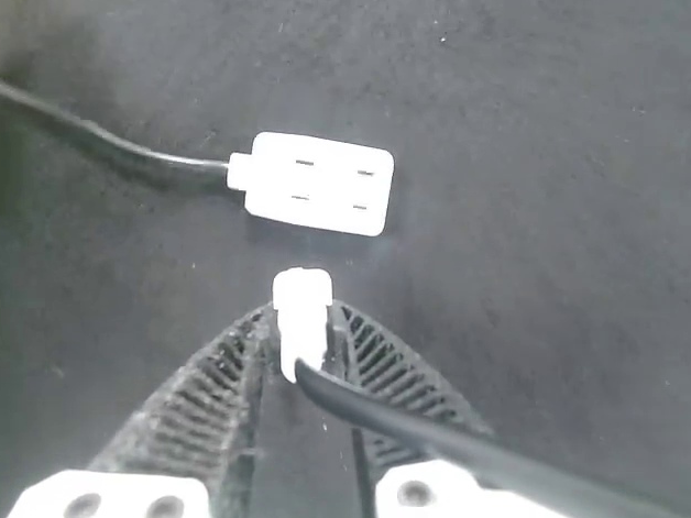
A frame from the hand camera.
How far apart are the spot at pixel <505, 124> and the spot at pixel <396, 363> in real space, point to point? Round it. Roughly 13cm.
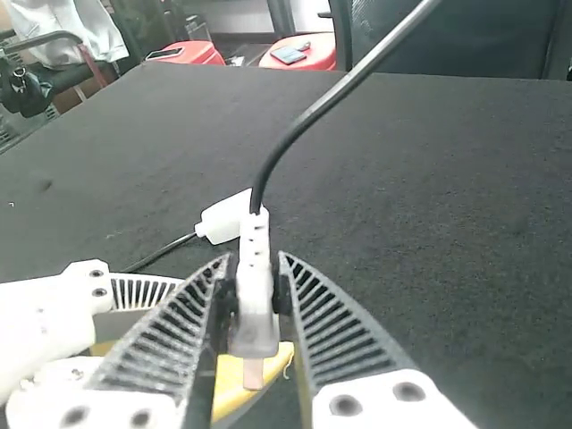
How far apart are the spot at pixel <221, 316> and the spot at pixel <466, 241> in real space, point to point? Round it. Roughly 21cm.
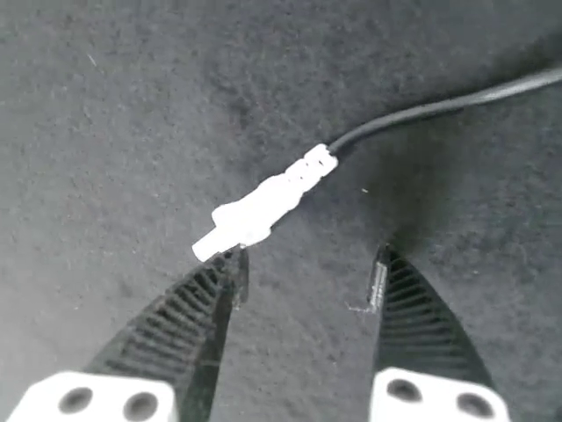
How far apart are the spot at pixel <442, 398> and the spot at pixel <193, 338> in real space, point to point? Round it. Roughly 5cm.
